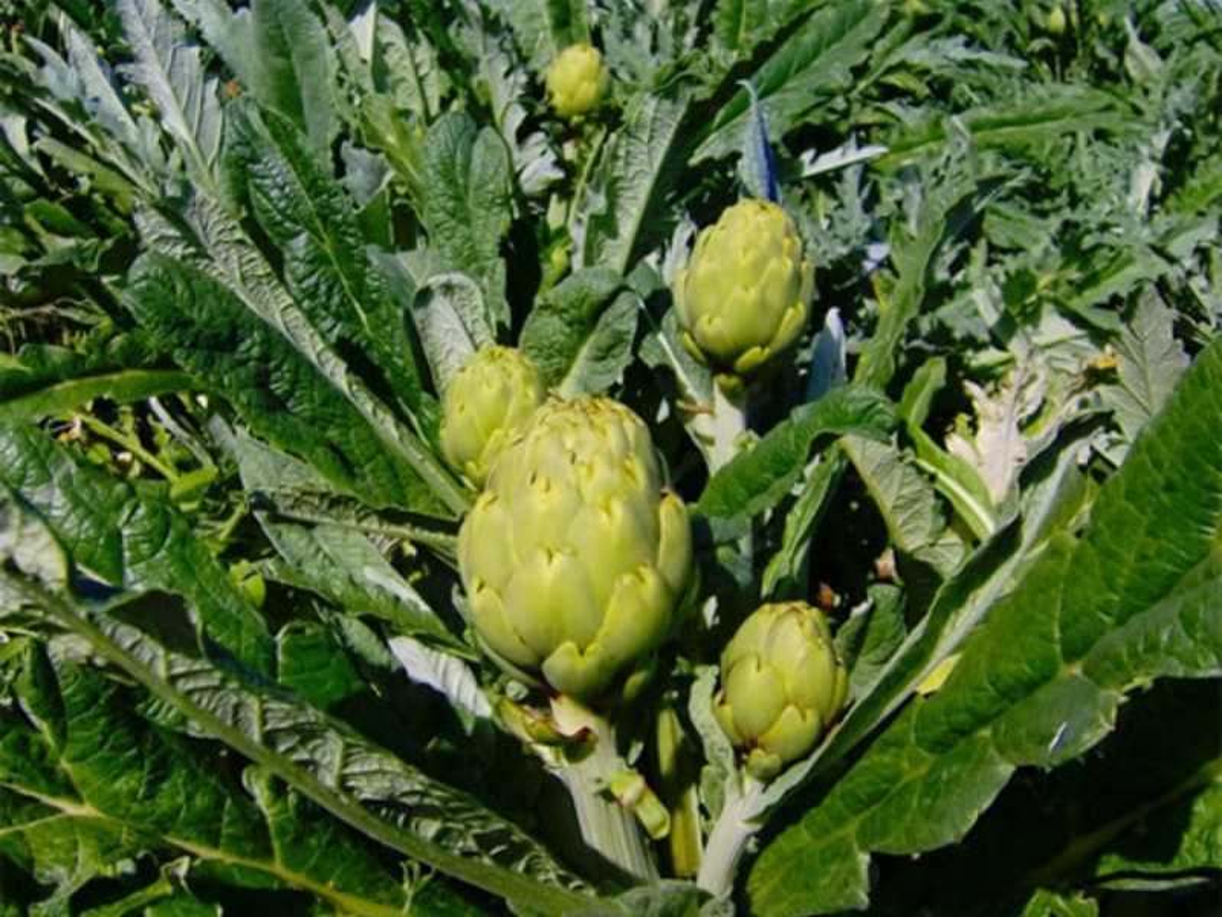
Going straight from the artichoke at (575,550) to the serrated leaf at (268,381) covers 10.6 in.
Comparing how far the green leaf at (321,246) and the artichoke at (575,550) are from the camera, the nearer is the artichoke.
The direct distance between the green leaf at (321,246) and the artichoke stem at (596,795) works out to 12.7 in.
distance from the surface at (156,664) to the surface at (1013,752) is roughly 13.0 in
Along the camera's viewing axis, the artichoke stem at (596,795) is 35.3 in out.
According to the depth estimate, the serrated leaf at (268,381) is 40.2 in from the camera.
